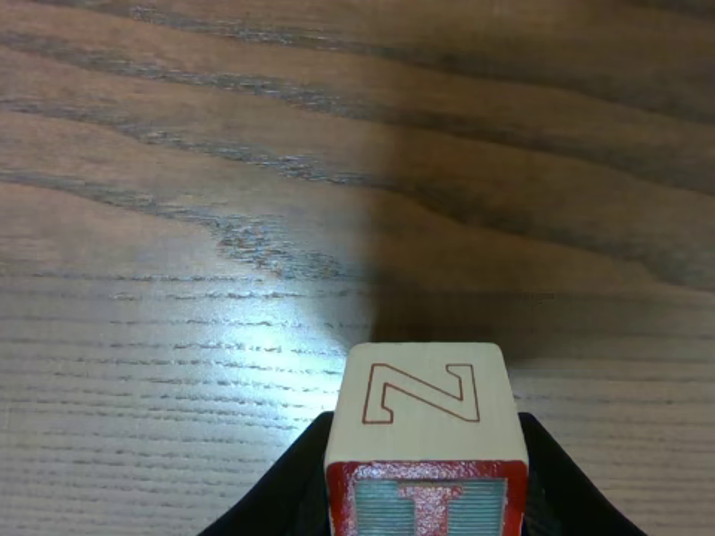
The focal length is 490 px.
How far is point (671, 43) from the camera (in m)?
0.091
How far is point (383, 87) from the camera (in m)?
0.094
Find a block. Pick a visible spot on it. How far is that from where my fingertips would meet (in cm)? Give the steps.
Where the fingertips would meet: at (417, 439), depth ≈ 9.5 cm
Block: at (426, 453), depth ≈ 7.0 cm
Forward = object depth - fingertip depth = 7.0 - 9.5 = -2.5 cm
Right of the fingertips ≈ 0.2 cm
Down from the fingertips ≈ -0.7 cm
Straight-line distance = √(forward² + right² + down²) = √((-2.5)² + 0.2² + (-0.7)²) = 2.6 cm
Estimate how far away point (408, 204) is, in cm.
10.1
